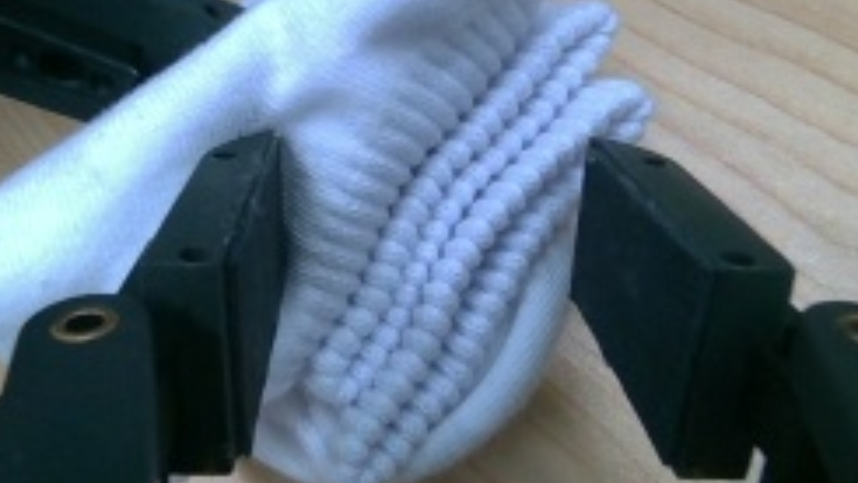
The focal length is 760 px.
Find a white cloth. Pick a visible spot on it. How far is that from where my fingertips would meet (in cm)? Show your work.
Where the fingertips would meet: at (430, 215), depth: about 11.2 cm
White cloth: at (404, 57), depth: about 10.0 cm
Forward = object depth - fingertip depth = 10.0 - 11.2 = -1.2 cm
Right of the fingertips: about -0.4 cm
Down from the fingertips: about -2.1 cm
Distance = sqrt(forward^2 + right^2 + down^2) = sqrt((-1.2)^2 + (-0.4)^2 + (-2.1)^2) = 2.5 cm
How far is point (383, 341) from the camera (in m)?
0.101
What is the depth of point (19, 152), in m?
0.166
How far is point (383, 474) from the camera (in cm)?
11.4
